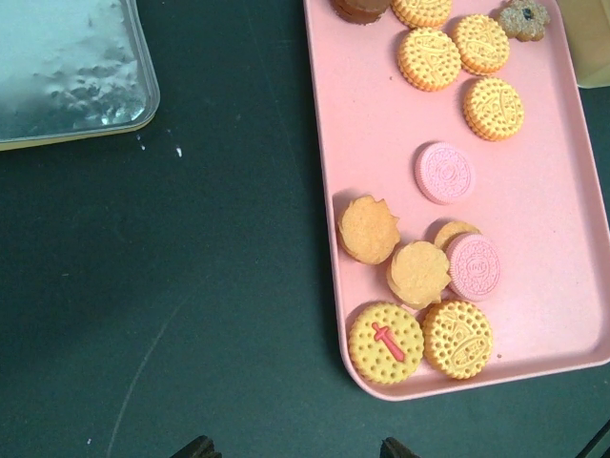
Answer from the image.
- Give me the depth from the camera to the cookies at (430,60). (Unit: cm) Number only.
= 29.4
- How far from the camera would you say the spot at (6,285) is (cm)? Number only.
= 20.9
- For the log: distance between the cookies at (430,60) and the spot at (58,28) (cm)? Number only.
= 23.8
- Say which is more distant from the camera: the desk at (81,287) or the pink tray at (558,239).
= pink tray
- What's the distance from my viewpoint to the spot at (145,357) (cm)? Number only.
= 22.0
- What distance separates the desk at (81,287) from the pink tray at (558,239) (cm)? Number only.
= 32.0
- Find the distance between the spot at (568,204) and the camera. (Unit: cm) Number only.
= 31.6
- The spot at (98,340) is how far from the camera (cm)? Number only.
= 21.6
